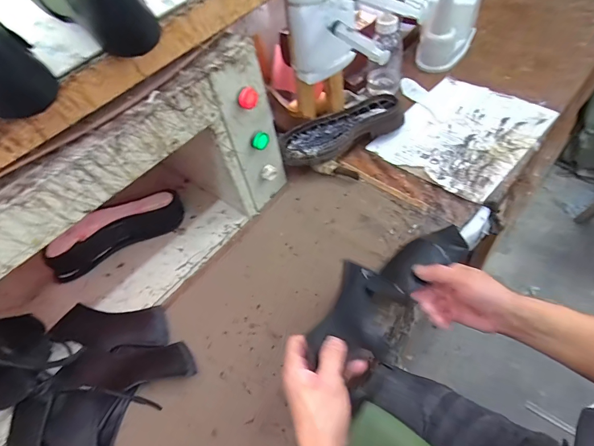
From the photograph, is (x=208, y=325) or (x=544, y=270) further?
(x=544, y=270)

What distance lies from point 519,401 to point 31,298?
120.8cm

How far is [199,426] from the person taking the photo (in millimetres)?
452

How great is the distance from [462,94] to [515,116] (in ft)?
0.360

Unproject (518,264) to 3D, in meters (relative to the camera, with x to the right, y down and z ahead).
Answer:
(0.760, 0.144, 1.226)

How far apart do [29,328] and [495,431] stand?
683 millimetres

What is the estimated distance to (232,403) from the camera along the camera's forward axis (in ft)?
1.516

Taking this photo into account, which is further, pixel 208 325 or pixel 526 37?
pixel 526 37

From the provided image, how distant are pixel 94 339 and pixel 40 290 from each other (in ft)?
0.541

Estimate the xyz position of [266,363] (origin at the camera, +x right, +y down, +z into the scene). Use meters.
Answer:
(-0.041, 0.192, 0.487)

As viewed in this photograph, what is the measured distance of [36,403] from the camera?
0.470m

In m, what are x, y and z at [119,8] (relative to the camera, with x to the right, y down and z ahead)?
(-0.161, -0.195, 0.323)

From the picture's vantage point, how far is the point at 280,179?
0.662 m

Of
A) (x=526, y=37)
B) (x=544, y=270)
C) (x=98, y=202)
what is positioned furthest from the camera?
(x=544, y=270)

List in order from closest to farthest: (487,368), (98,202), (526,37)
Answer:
(98,202)
(526,37)
(487,368)

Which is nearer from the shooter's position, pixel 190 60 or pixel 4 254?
pixel 4 254

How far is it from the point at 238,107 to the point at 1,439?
533 mm

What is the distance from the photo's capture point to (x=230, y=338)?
20.28 inches

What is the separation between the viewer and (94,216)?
621mm

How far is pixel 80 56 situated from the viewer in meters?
0.371

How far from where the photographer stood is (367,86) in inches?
31.04

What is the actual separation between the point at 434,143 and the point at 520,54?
1.014ft

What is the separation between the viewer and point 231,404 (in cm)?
46.2
